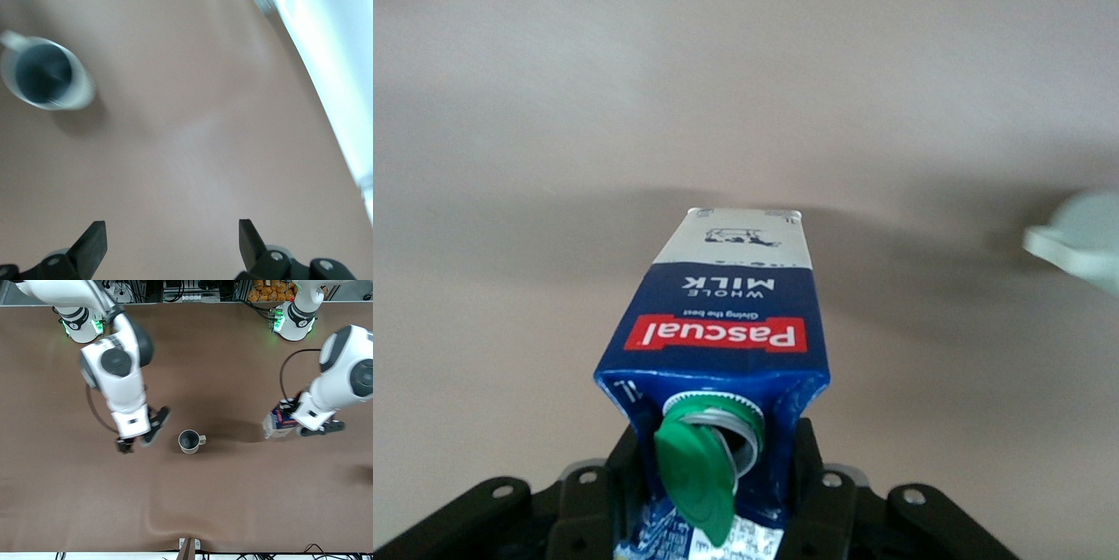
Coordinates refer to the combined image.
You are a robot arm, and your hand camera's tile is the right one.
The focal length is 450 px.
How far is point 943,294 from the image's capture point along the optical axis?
1.414ft

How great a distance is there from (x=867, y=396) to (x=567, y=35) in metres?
0.430

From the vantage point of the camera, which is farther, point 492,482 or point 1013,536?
point 1013,536

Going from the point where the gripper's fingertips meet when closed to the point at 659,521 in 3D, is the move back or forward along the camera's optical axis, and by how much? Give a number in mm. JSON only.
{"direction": "back", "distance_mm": 28}

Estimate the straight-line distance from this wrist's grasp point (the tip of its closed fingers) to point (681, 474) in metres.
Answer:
0.045

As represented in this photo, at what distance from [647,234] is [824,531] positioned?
355 mm

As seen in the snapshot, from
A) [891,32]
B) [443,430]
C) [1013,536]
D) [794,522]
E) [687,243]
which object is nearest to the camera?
[794,522]

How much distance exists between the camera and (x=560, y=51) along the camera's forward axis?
0.361 m

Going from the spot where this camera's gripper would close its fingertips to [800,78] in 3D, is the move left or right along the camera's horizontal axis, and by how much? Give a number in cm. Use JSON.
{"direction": "right", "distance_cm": 5.1}

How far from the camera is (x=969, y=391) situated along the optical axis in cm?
46.8

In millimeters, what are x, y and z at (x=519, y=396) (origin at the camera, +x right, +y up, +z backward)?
(-246, -120, -479)

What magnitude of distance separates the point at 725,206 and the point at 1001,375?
32.8cm

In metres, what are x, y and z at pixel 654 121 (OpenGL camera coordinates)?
(-0.080, 0.137, -0.379)

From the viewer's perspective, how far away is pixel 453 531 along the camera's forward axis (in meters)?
0.093

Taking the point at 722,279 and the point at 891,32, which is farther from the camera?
the point at 891,32

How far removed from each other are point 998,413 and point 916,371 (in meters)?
0.107

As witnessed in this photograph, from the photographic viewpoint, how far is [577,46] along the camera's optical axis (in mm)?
360

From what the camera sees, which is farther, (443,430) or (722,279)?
(443,430)

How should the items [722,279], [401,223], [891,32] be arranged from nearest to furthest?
[722,279] → [891,32] → [401,223]

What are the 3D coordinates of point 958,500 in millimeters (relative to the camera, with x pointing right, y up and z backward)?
(243, -251, -522)

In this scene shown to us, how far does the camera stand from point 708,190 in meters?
0.399

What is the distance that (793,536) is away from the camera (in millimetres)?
88

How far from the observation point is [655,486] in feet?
0.443

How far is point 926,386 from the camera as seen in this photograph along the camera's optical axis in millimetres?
467

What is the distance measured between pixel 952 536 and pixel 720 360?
0.070 m

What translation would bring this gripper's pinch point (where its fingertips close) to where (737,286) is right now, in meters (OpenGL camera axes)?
(0.006, 0.062, -0.011)

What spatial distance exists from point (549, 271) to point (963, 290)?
394mm
